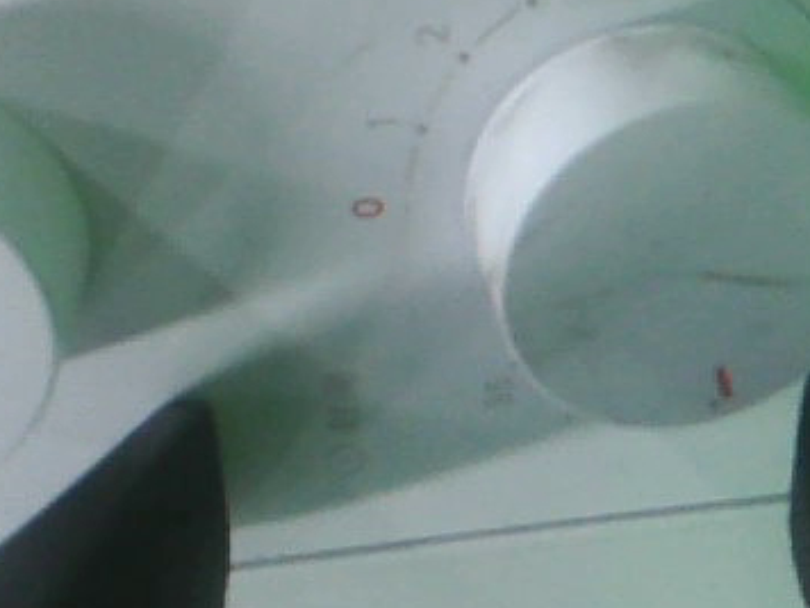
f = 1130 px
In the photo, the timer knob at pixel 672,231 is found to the right of the gripper.
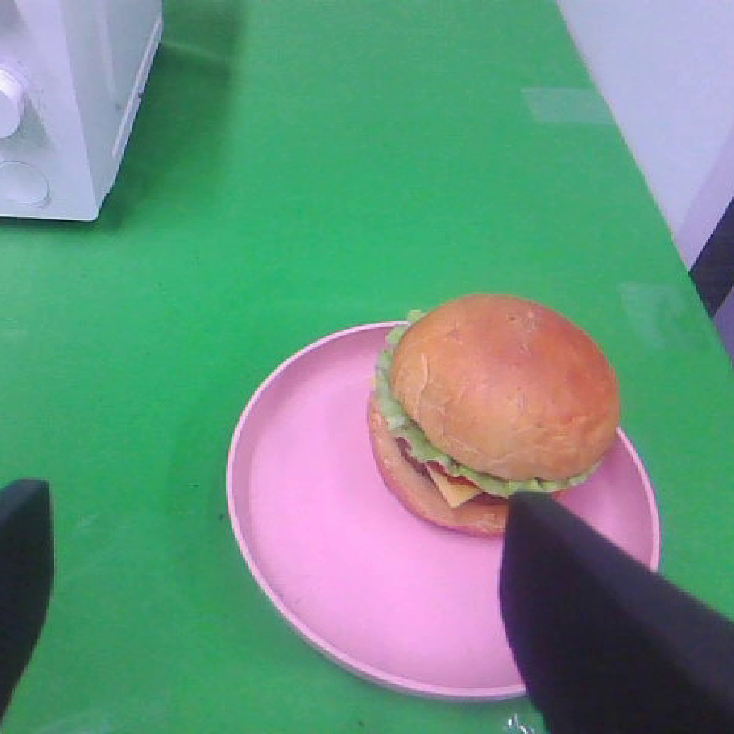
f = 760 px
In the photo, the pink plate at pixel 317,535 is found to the right of the gripper.
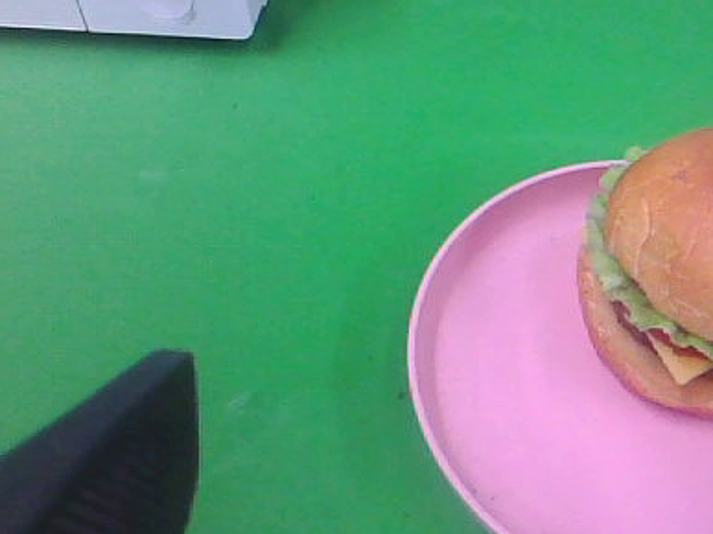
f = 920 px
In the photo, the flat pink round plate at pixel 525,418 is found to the right of the gripper.
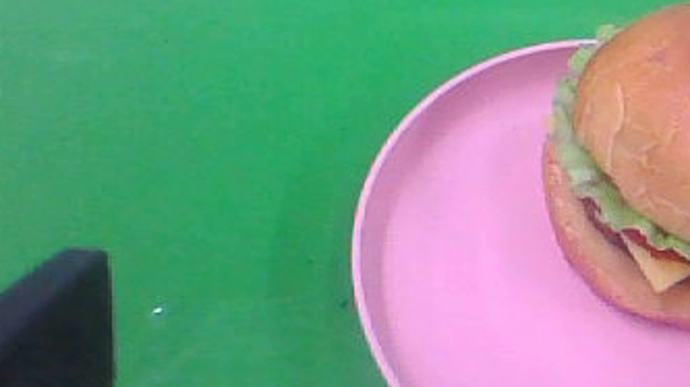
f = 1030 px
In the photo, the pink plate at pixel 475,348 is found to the right of the gripper.
